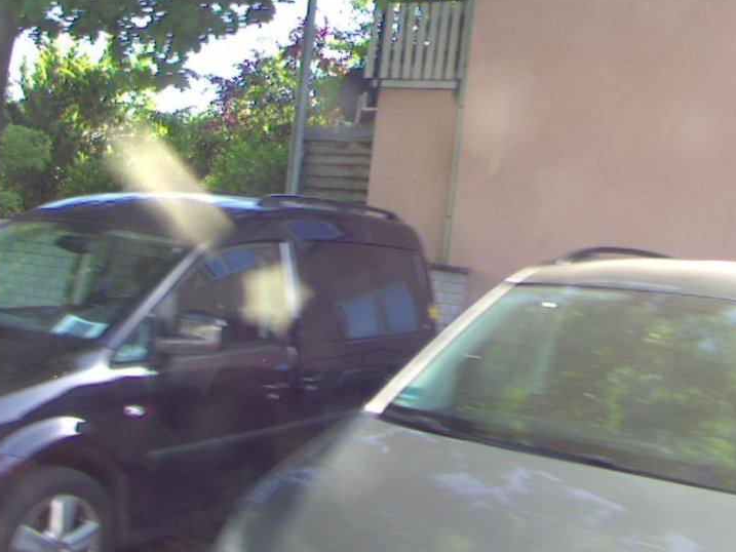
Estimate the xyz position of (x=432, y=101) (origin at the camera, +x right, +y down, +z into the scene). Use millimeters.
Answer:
(837, -2173, 13127)

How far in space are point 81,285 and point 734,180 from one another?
24.7 ft

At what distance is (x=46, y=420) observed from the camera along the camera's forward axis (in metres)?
4.01

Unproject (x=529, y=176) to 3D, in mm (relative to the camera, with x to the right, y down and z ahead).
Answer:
(1934, -1137, 12104)

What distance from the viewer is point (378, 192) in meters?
13.4

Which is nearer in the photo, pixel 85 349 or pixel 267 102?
pixel 85 349

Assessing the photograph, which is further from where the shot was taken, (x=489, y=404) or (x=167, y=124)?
(x=167, y=124)

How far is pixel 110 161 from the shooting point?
28.1 meters

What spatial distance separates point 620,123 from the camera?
455 inches

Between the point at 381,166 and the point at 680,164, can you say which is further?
the point at 381,166

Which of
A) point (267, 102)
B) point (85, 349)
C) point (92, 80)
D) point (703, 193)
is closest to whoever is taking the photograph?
point (85, 349)

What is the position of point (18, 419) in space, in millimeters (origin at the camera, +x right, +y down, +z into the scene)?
(-1332, 529, 3885)

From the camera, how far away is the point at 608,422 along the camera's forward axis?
170 inches

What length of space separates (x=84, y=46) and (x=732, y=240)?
6866 mm

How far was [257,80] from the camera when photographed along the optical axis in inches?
950

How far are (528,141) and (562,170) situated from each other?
0.58 metres

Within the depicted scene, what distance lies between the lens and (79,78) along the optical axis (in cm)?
2997

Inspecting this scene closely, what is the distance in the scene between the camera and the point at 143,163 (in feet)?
94.4

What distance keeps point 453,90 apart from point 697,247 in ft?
12.2

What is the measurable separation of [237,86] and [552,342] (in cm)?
2084

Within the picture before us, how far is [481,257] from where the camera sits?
40.6 ft

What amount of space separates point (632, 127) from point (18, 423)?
9.01 m

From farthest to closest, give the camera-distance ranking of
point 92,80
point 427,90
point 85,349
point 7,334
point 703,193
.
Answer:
point 92,80 > point 427,90 > point 703,193 > point 7,334 > point 85,349
